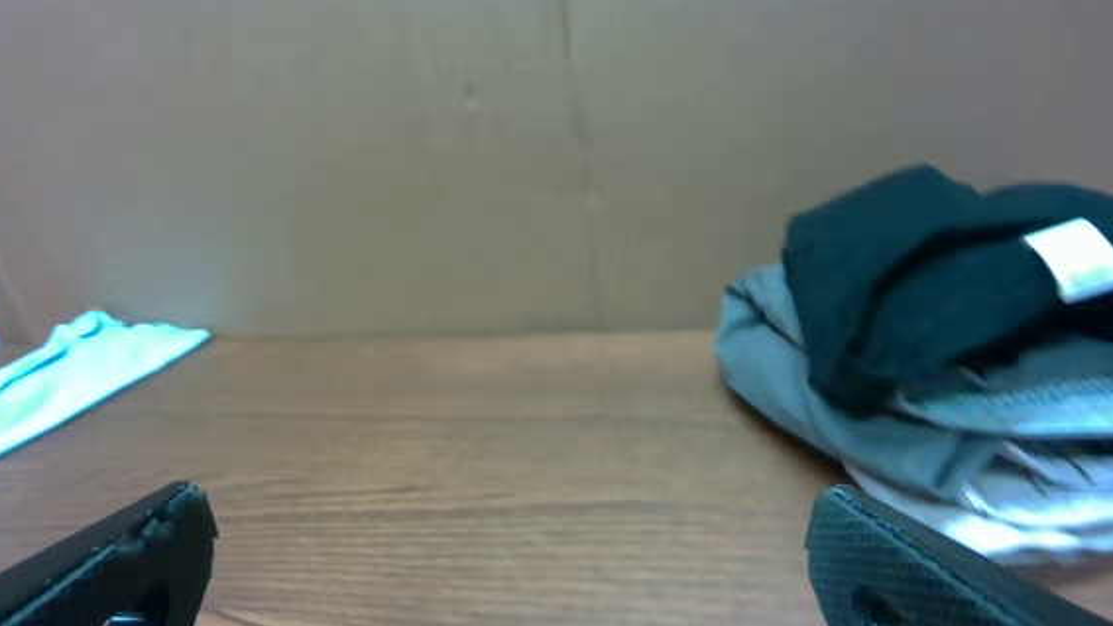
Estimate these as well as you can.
Query: how wide would u say the white tag at pixel (1076, 250) is
1: 27 mm 2: 79 mm 3: 55 mm 4: 39 mm
Result: 1
Query: I want to know how far the grey garment at pixel (929, 457) is from the camera.
1: 196 mm 2: 75 mm 3: 316 mm 4: 122 mm
Result: 3
